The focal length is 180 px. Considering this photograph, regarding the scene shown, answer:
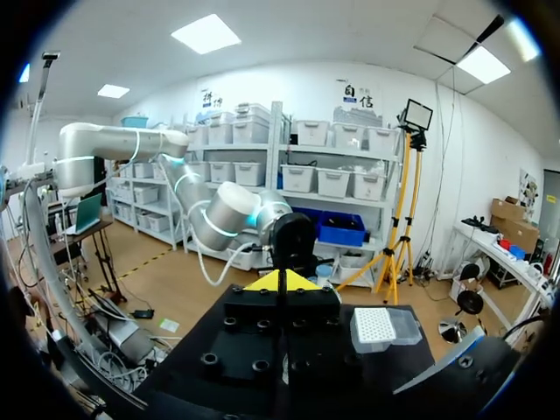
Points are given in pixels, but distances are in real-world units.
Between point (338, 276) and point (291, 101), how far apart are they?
2.068m

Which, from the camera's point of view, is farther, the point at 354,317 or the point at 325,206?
the point at 325,206

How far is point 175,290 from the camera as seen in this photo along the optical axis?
1.450 m

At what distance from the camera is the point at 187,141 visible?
1.917 ft

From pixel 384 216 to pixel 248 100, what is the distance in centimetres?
221.0

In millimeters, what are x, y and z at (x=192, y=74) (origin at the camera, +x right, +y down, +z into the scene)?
(-1459, -2058, 2131)

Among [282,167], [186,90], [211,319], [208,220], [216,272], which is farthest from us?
[186,90]

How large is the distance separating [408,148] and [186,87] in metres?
3.244

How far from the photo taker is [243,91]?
2.128 meters

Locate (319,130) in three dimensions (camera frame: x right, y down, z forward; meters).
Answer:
(0.313, -0.640, 1.501)

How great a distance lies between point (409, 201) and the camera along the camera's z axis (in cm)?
182.8

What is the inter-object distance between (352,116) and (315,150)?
0.823 m

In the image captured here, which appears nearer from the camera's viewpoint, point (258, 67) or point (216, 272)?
point (216, 272)

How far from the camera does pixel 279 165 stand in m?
1.708

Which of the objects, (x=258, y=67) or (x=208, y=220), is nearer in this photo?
(x=208, y=220)

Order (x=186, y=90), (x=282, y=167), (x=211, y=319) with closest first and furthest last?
(x=211, y=319), (x=282, y=167), (x=186, y=90)

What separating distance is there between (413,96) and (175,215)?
12.021ft

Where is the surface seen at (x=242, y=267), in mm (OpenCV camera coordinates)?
(-429, 659, 1823)

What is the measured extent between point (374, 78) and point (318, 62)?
0.735m

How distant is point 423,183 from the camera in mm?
1761

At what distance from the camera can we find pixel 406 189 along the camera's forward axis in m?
1.814

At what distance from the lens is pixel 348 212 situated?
2087 millimetres

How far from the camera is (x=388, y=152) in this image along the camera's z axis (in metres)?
1.390
